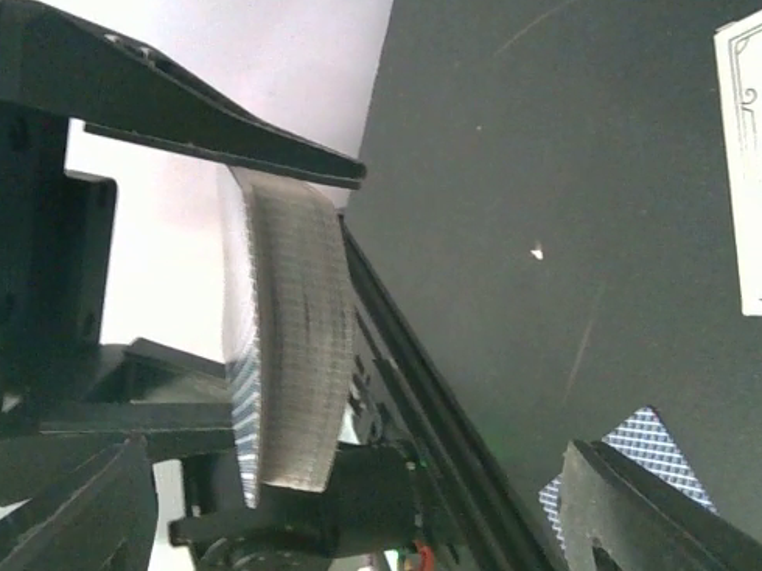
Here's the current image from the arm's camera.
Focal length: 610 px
**What distance along the pointing axis separates the jaws from the deck at (x=297, y=338)?**
20 millimeters

**Does the deck at (x=297, y=338) lie left or right of the jaws?
A) right B) left**
B)

**Where does the deck at (x=297, y=338) lie vertically with respect to the gripper's line of approach, according to the wrist camera?**
up by 12 millimeters

